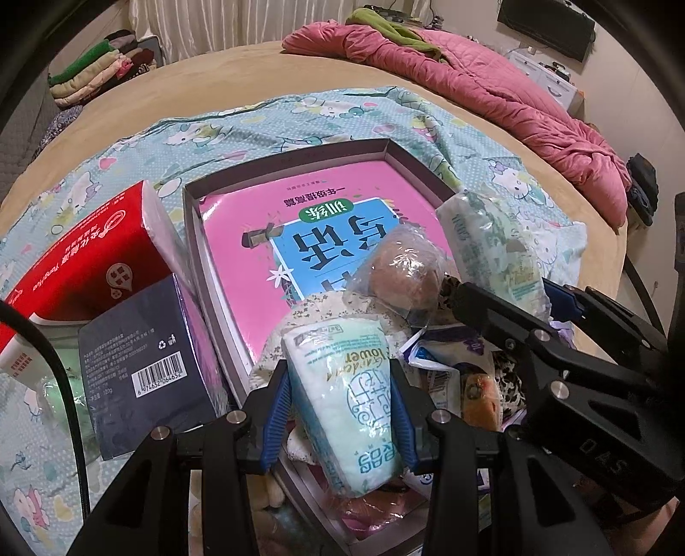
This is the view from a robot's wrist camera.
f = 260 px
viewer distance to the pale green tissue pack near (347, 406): 90 millimetres
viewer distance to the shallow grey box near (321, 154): 240 millimetres
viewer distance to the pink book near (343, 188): 240 millimetres
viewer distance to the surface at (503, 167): 316 millimetres
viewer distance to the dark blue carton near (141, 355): 91 millimetres
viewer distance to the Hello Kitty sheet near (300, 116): 335 millimetres
